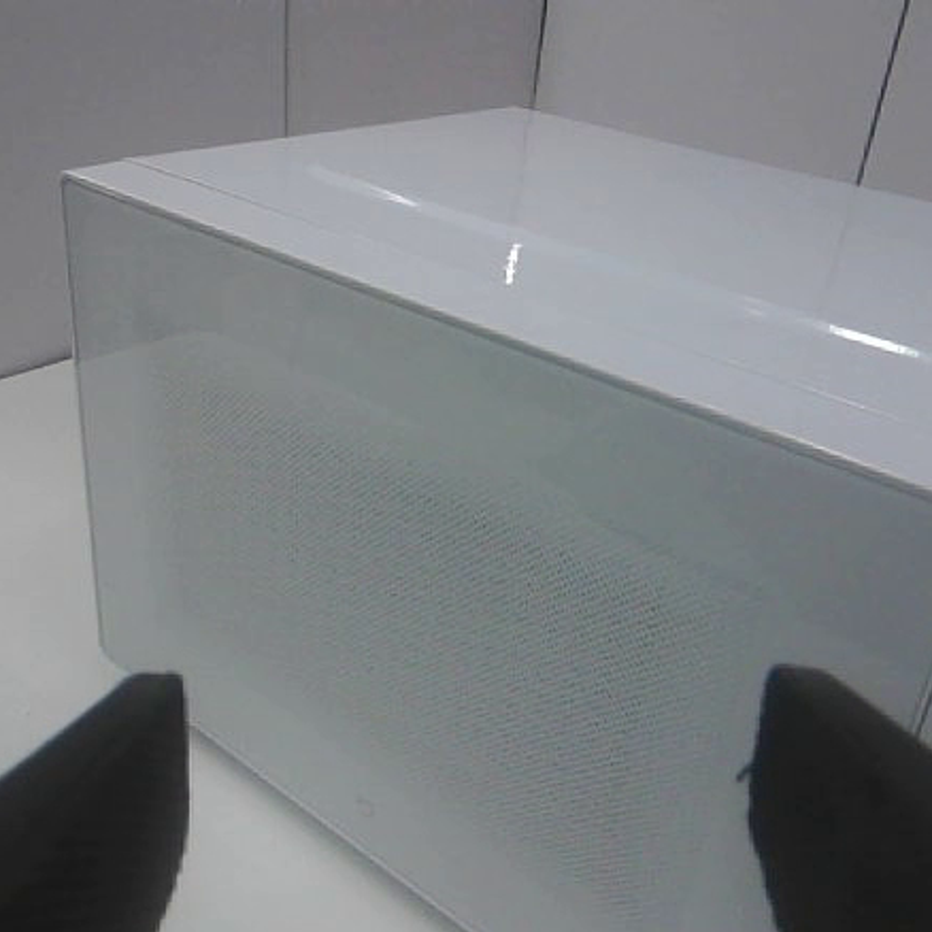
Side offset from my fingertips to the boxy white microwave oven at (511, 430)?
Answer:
right 1.5 centimetres
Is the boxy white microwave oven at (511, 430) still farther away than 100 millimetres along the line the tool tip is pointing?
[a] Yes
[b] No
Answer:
[a] Yes
